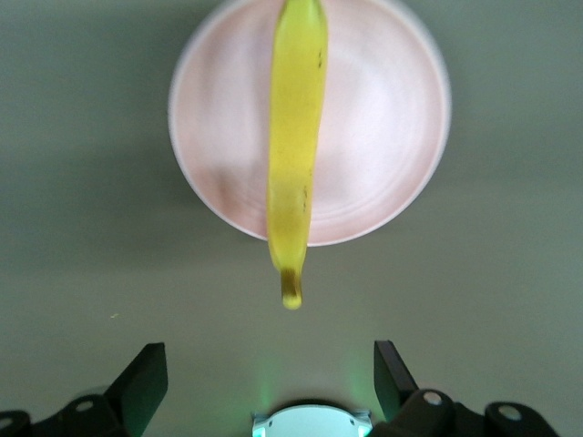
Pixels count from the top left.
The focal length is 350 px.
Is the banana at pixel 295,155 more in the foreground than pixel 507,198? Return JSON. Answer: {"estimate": true}
